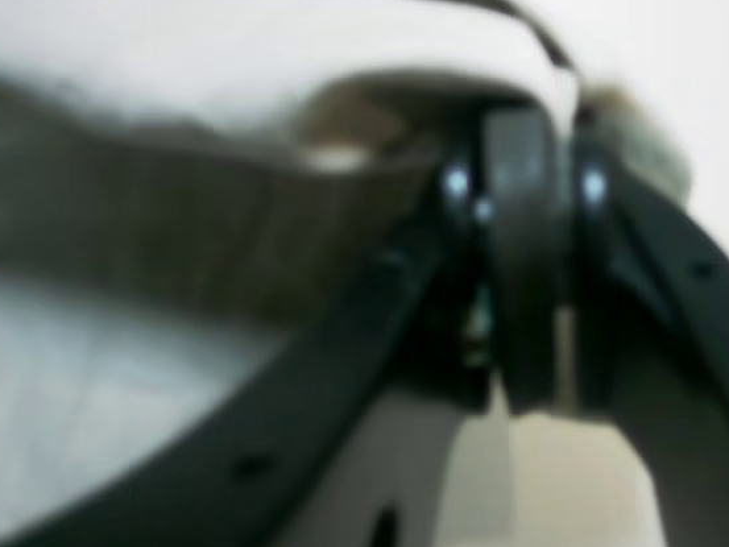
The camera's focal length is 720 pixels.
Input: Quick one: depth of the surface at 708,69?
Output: ~25.6 cm.
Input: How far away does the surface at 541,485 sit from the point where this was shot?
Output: ~22.6 cm.
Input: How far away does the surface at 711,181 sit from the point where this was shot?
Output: ~25.2 cm.
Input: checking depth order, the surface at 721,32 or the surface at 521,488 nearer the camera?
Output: The surface at 521,488.
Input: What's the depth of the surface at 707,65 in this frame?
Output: ~25.6 cm.
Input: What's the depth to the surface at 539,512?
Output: ~22.5 cm.
